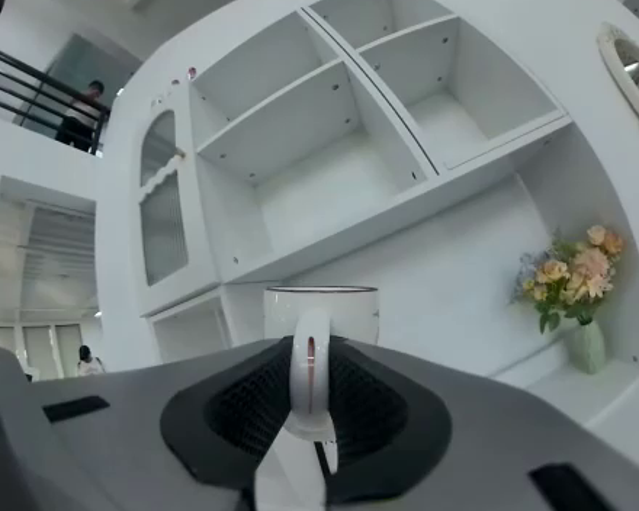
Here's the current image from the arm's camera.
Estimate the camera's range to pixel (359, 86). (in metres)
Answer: 0.36 metres
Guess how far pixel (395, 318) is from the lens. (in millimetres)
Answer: 518 millimetres
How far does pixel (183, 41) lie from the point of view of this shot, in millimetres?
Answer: 1148 millimetres
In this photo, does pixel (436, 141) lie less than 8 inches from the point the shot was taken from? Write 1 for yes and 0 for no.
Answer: 0
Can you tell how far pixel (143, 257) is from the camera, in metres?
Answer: 0.47 metres
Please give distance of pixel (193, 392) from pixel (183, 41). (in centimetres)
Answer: 238 centimetres
